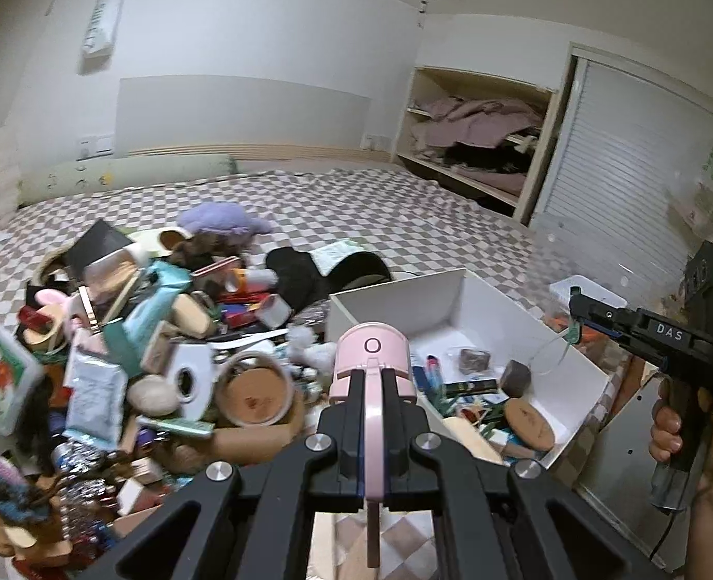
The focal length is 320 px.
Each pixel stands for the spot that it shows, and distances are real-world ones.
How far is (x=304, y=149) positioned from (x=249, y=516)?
1.494 meters

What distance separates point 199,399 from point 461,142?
1.407m

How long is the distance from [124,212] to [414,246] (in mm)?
849

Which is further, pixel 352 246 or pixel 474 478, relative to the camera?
pixel 352 246

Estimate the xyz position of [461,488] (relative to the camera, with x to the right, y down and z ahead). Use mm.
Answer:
(23, 44, 58)

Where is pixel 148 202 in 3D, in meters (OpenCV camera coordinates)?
(-0.638, -0.269, 0.804)

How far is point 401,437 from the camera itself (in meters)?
0.080

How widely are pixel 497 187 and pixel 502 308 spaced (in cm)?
108.1

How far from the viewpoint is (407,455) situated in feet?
0.248

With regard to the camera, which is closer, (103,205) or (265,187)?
(103,205)

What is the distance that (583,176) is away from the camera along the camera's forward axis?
2.993 ft

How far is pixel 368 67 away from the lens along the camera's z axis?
127.4 cm

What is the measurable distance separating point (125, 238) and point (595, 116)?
4.597ft

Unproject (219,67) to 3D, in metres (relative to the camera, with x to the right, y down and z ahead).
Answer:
(-0.539, -0.865, 0.935)

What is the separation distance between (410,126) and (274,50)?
84.6cm

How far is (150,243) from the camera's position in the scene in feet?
1.505

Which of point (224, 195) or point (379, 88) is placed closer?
point (224, 195)

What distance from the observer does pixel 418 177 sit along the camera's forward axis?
1650mm

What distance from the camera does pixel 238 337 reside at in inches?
16.00

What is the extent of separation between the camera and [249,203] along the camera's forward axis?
90.2cm

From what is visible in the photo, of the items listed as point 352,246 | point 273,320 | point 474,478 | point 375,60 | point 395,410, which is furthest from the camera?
point 375,60

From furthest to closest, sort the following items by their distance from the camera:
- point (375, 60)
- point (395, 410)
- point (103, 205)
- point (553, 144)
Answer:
1. point (375, 60)
2. point (553, 144)
3. point (103, 205)
4. point (395, 410)

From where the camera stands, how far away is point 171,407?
0.265m
